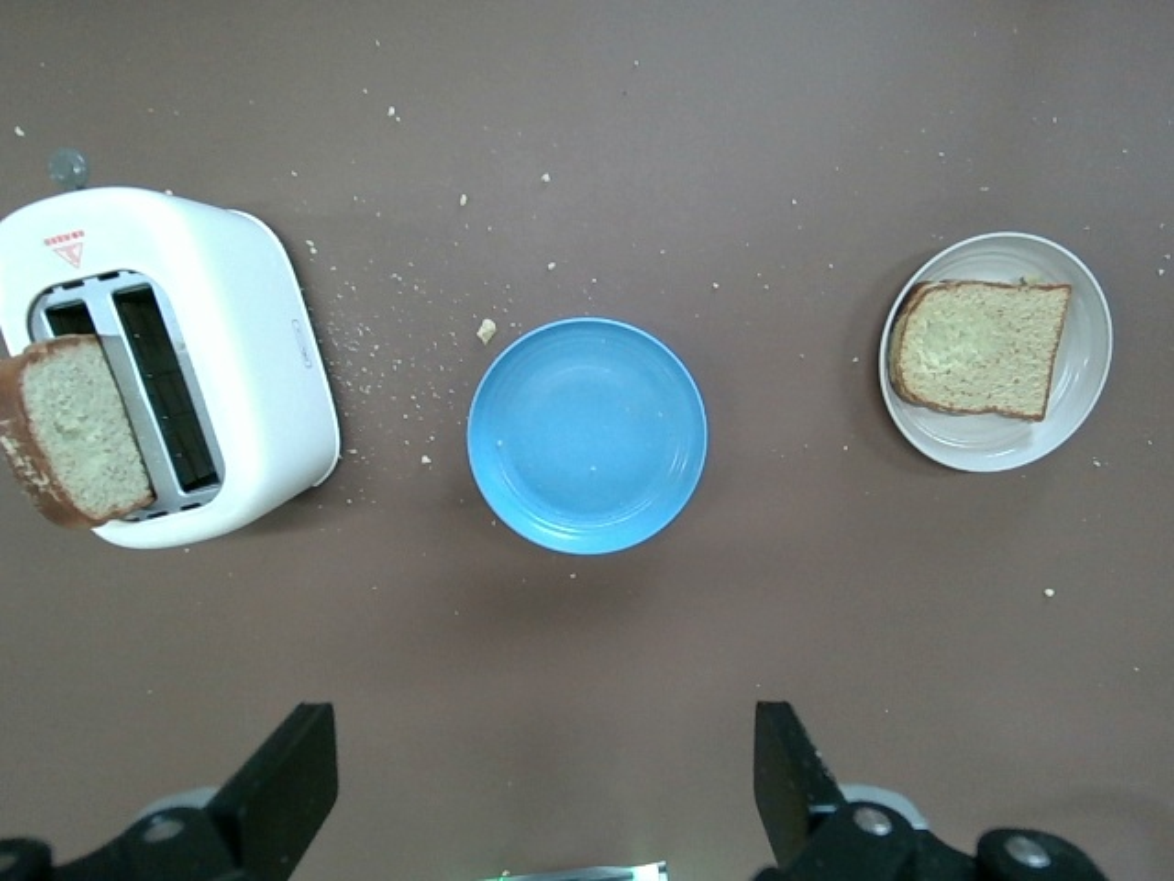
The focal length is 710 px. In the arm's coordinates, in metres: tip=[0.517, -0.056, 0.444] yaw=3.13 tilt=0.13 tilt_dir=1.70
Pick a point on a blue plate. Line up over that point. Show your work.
Blue plate: pixel (589, 435)
Spot straight below the gripper: (571, 411)
Error right in the picture ≈ 0.014 m
Error up in the picture ≈ -0.021 m
Picture right, in the arm's axes = (cos(yaw), sin(yaw)) = (cos(3.13), sin(3.13)) = (-1.000, 0.012)
Picture up, in the arm's axes = (-sin(yaw), cos(yaw)) = (-0.012, -1.000)
Move = error right × picture right + error up × picture up = 0.014 × (-1.000, 0.012) + (-0.021) × (-0.012, -1.000) = (-0.014, 0.021) m
Target = tip + move = (0.517, -0.056) + (-0.014, 0.021) = (0.503, -0.035) m
Length of the move = √((-0.014)² + 0.021²) = 0.025 m
Already lined up (within 0.02 m)? 0.025 ≥ 0.02, so no
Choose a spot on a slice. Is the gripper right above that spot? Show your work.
Slice: pixel (66, 439)
Spot straight below the gripper: (571, 411)
Error right in the picture ≈ -0.273 m
Error up in the picture ≈ 0.025 m (measured parallel to the ground, though from here the point appears below the landing spot)
Picture right, in the arm's axes = (cos(yaw), sin(yaw)) = (cos(3.13), sin(3.13)) = (-1.000, 0.012)
Picture up, in the arm's axes = (-sin(yaw), cos(yaw)) = (-0.012, -1.000)
Move = error right × picture right + error up × picture up = -0.273 × (-1.000, 0.012) + 0.025 × (-0.012, -1.000) = (0.273, -0.028) m
Target = tip + move = (0.517, -0.056) + (0.273, -0.028) = (0.790, -0.084) m
Length of the move = √(0.273² + (-0.028)²) = 0.274 m
Lined up (within 0.02 m)? 0.274 ≥ 0.02, so no
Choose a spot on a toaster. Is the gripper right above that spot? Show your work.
Toaster: pixel (186, 289)
Spot straight below the gripper: (571, 411)
Error right in the picture ≈ -0.226 m
Error up in the picture ≈ 0.104 m
Picture right, in the arm's axes = (cos(yaw), sin(yaw)) = (cos(3.13), sin(3.13)) = (-1.000, 0.012)
Picture up, in the arm's axes = (-sin(yaw), cos(yaw)) = (-0.012, -1.000)
Move = error right × picture right + error up × picture up = -0.226 × (-1.000, 0.012) + 0.104 × (-0.012, -1.000) = (0.225, -0.107) m
Target = tip + move = (0.517, -0.056) + (0.225, -0.107) = (0.742, -0.163) m
Length of the move = √(0.225² + (-0.107)²) = 0.249 m
Lined up (within 0.02 m)? 0.249 ≥ 0.02, so no
